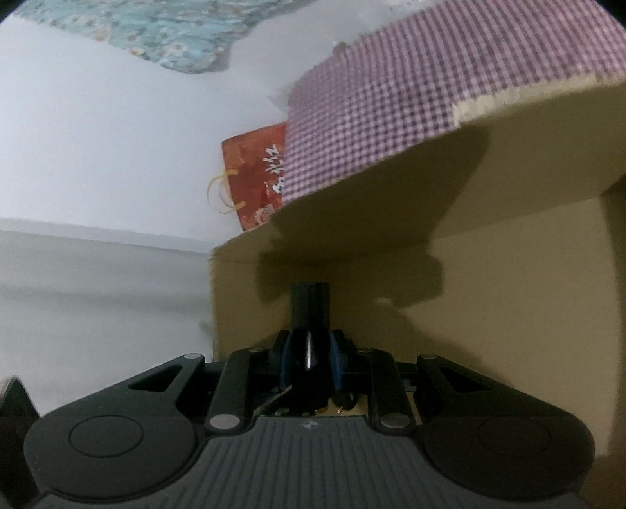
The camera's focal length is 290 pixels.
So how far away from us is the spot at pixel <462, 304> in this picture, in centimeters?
About 16.1 centimeters
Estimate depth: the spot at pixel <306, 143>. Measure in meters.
About 0.278 meters
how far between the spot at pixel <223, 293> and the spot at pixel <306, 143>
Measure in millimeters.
About 182 millimeters
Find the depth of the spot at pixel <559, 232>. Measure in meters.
About 0.119 meters
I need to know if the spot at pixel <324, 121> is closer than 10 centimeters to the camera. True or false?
False
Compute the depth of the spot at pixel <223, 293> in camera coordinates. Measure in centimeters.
About 17.4 centimeters
